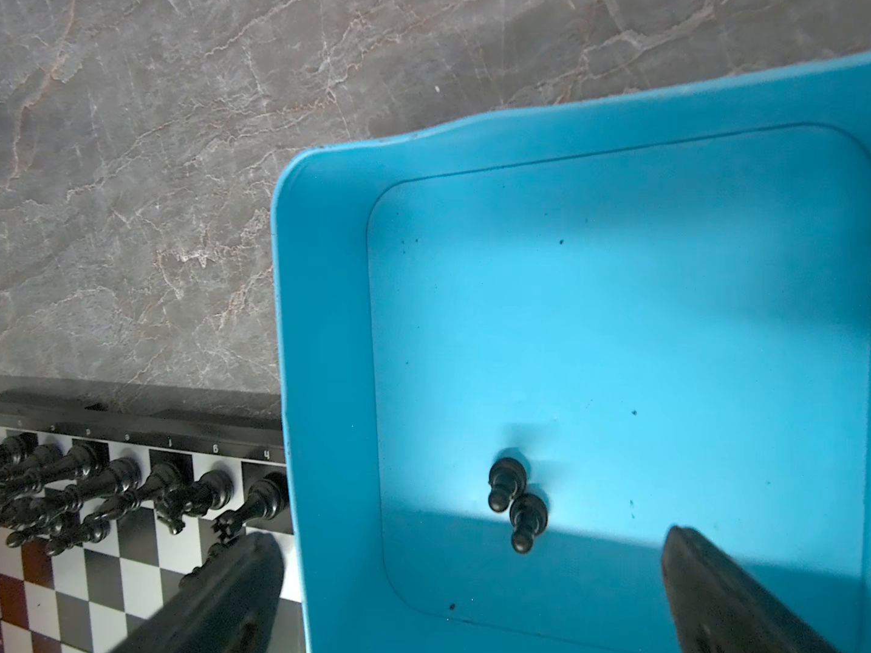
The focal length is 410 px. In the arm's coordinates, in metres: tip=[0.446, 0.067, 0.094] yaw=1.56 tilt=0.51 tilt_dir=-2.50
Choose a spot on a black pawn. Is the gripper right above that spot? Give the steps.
Black pawn: pixel (509, 475)
Going straight down, the gripper lands at: (527, 435)
Error right in the image ≈ -0.006 m
Error up in the image ≈ -0.013 m
Image right, in the arm's axes = (cos(yaw), sin(yaw)) = (cos(1.56), sin(1.56)) = (0.011, 1.000)
Image up, in the arm's axes = (-sin(yaw), cos(yaw)) = (-1.000, 0.011)
Move = error right × image right + error up × image up = -0.006 × (0.011, 1.000) + (-0.013) × (-1.000, 0.011) = (0.013, -0.006) m
New position = tip + move = (0.446, 0.067) + (0.013, -0.006) = (0.459, 0.061) m
Length of the move = √(0.013² + (-0.006)²) = 0.014 m
Lined up (within 0.02 m)? 0.014 < 0.02, so yes
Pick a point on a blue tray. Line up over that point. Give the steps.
Blue tray: pixel (715, 295)
Going straight down, the gripper lands at: (527, 435)
Error right in the image ≈ 0.066 m
Error up in the image ≈ 0.055 m
Image right, in the arm's axes = (cos(yaw), sin(yaw)) = (cos(1.56), sin(1.56)) = (0.011, 1.000)
Image up, in the arm's axes = (-sin(yaw), cos(yaw)) = (-1.000, 0.011)
Move = error right × image right + error up × image up = 0.066 × (0.011, 1.000) + 0.055 × (-1.000, 0.011) = (-0.054, 0.067) m
New position = tip + move = (0.446, 0.067) + (-0.054, 0.067) = (0.392, 0.134) m
Length of the move = √((-0.054)² + 0.067²) = 0.086 m
Lined up before moving (within 0.02 m)? 0.086 ≥ 0.02, so no
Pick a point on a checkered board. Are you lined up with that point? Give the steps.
Checkered board: pixel (76, 599)
Going straight down, the gripper lands at: (527, 435)
Error right in the image ≈ -0.274 m
Error up in the image ≈ -0.121 m
Image right, in the arm's axes = (cos(yaw), sin(yaw)) = (cos(1.56), sin(1.56)) = (0.011, 1.000)
Image up, in the arm's axes = (-sin(yaw), cos(yaw)) = (-1.000, 0.011)
Move = error right × image right + error up × image up = -0.274 × (0.011, 1.000) + (-0.121) × (-1.000, 0.011) = (0.118, -0.275) m
New position = tip + move = (0.446, 0.067) + (0.118, -0.275) = (0.564, -0.208) m
Length of the move = √(0.118² + (-0.275)²) = 0.299 m
Lined up (within 0.02 m)? 0.299 ≥ 0.02, so no
